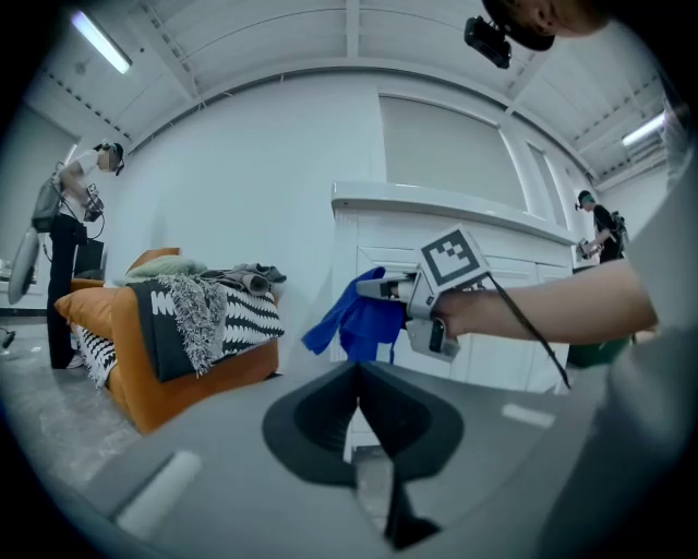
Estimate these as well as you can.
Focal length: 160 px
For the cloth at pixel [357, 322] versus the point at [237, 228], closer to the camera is the cloth at pixel [357, 322].
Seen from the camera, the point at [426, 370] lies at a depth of 33 cm.
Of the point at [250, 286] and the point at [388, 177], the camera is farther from the point at [388, 177].
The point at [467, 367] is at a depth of 34 cm.
